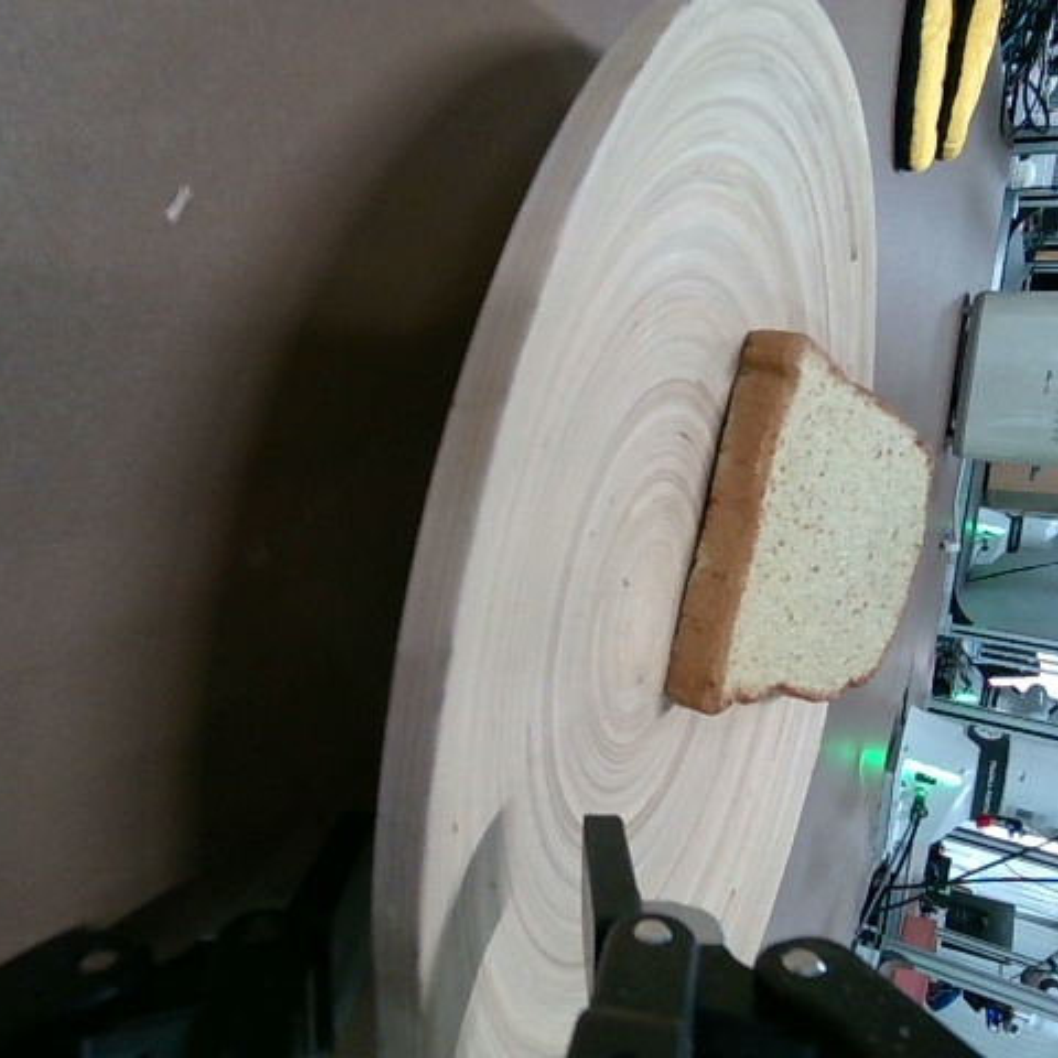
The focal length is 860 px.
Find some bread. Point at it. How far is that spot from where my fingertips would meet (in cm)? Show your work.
Where the fingertips would meet: pixel (482, 861), depth: about 16.4 cm
Bread: pixel (821, 490), depth: about 28.0 cm
Ahead = object depth - fingertip depth = 28.0 - 16.4 = 11.6 cm
Right of the fingertips: about 10.4 cm
Down from the fingertips: about -7.8 cm
Distance = sqrt(ahead^2 + right^2 + down^2) = sqrt(11.6^2 + 10.4^2 + (-7.8)^2) = 17.4 cm
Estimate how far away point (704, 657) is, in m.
0.258
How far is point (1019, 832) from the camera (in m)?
1.202
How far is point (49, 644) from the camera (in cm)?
10.2
